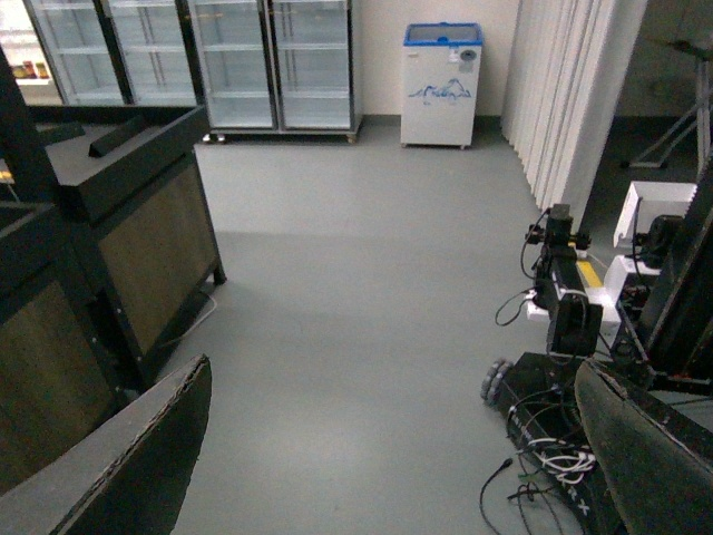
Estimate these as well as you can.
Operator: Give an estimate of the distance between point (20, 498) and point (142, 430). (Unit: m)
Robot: 0.017m
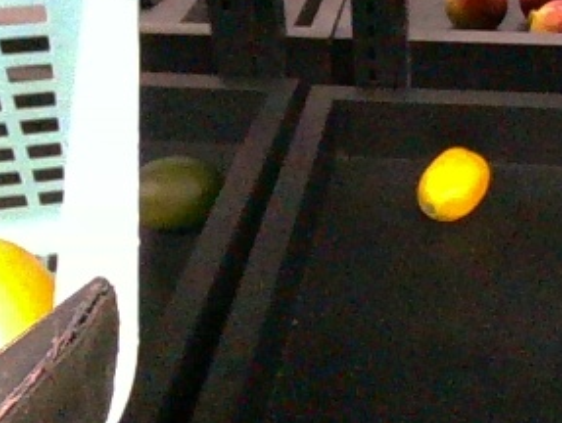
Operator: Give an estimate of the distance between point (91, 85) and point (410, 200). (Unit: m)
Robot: 0.517m
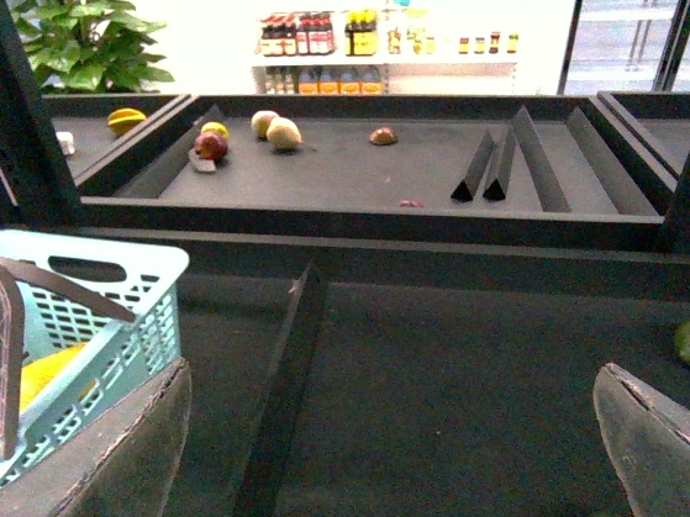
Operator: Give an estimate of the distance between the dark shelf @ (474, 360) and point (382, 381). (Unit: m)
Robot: 0.132m
